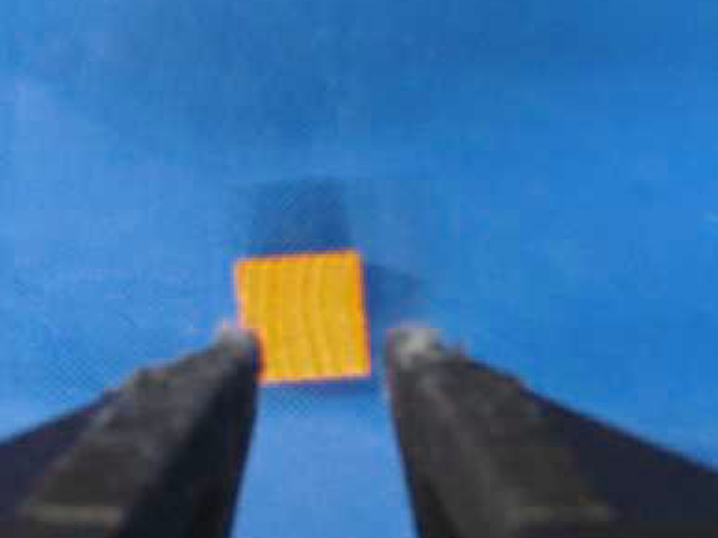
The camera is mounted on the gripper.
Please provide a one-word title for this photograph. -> Grasping
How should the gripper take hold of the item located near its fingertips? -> It should centre its fingers around opposite sides of the item and close them gently.
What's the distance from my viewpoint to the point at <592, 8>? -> about 26.7cm
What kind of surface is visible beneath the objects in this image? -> The surface is a plain blue one with a fine, fabric-like texture.
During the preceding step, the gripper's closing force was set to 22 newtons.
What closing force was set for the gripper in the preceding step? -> 22 newtons
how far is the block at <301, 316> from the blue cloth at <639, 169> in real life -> about 8.4cm
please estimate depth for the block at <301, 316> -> about 23.7cm
